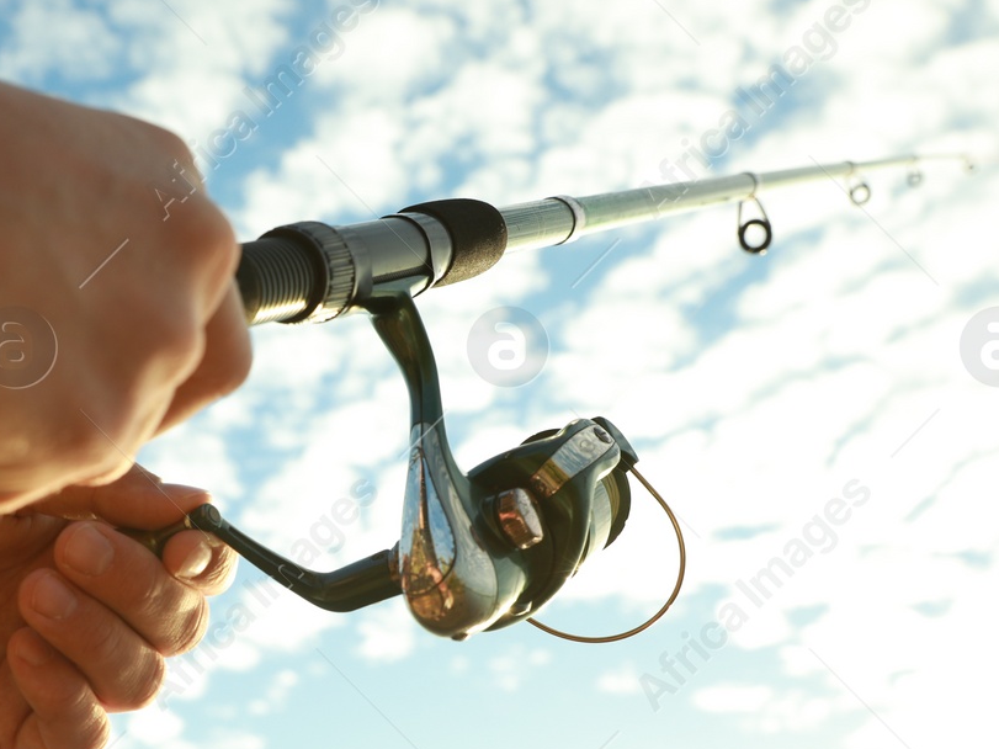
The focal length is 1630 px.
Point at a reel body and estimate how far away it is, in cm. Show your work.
Location: (468, 511)
Edge pixels: (184, 522), (630, 483)
Apparent size = sqrt((630 - 184)^2 + (522 - 483)^2) = 448 px
True size: about 11.6 cm
Depth = focal length * true size / apparent size = 1630 * 11.6 / 448 = 42.2 cm
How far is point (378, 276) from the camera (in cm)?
39.3
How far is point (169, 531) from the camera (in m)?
0.47
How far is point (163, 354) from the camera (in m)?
0.27
